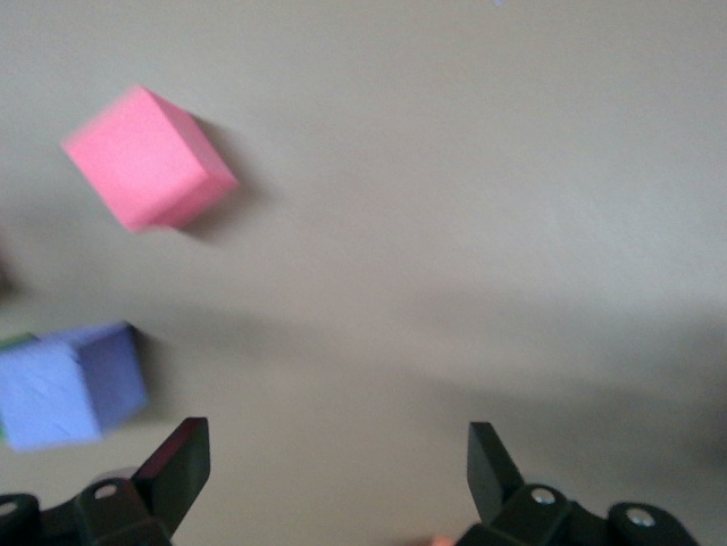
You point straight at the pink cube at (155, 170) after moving 0.112 meters to the left and 0.116 meters up.
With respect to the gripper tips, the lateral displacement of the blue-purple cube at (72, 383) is 0.173 meters to the left.
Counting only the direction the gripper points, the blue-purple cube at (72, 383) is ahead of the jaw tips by 0.105 meters.
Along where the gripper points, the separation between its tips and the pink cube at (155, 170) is 0.099 meters.
